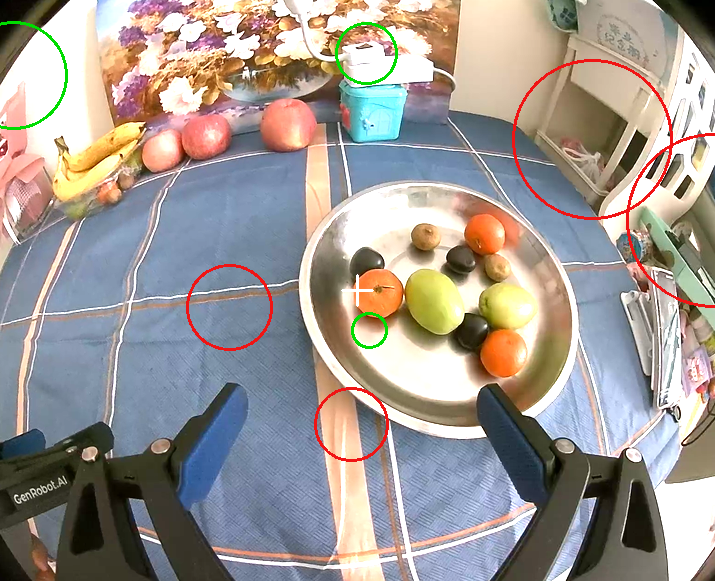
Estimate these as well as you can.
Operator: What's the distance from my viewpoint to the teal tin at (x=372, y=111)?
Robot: 314 millimetres
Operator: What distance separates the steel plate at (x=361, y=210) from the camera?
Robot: 244 millimetres
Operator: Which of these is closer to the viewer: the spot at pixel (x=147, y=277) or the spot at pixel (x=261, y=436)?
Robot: The spot at pixel (x=261, y=436)
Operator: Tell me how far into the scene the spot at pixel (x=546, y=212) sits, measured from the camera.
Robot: 301 millimetres
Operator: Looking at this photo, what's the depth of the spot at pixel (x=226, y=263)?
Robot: 238 millimetres
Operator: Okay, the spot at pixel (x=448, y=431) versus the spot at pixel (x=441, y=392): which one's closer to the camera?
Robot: The spot at pixel (x=448, y=431)
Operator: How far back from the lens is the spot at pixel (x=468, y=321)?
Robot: 194 millimetres
